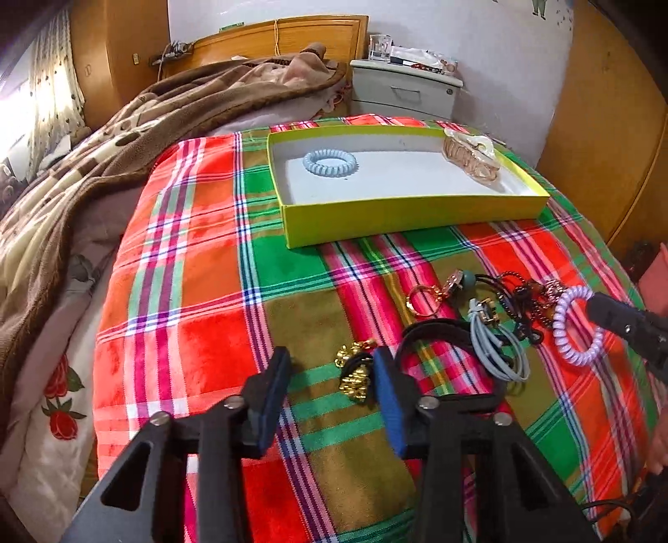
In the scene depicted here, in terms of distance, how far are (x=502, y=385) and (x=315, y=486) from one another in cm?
10.2

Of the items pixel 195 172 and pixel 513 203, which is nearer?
pixel 513 203

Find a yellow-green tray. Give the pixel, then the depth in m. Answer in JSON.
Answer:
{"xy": [401, 216], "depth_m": 0.167}

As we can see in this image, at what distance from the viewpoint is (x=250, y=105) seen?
1.447 ft

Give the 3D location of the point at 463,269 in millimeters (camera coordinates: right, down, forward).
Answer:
(91, -12, 160)

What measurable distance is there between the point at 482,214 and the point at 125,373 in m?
0.28

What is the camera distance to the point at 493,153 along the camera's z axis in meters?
0.23

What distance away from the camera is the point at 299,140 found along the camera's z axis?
0.24m

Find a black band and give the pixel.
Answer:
(434, 334)

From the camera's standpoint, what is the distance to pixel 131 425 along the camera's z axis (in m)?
0.09

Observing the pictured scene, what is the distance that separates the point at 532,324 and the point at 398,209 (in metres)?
0.12

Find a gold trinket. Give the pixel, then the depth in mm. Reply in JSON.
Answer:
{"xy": [354, 373], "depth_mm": 117}

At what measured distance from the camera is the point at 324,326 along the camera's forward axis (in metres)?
0.14

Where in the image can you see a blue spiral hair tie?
[329,162]

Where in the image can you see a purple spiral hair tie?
[578, 326]

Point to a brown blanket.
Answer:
(125, 138)

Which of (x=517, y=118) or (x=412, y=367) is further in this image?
(x=517, y=118)

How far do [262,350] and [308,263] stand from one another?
0.06m

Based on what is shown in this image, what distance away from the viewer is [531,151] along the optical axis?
0.93m

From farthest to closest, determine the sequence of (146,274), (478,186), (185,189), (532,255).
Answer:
(478,186) > (185,189) > (532,255) > (146,274)

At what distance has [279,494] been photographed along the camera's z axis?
84mm

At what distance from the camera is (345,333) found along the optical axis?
13.3 centimetres

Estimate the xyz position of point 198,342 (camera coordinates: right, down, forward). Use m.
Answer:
(-0.071, 0.030, 0.124)
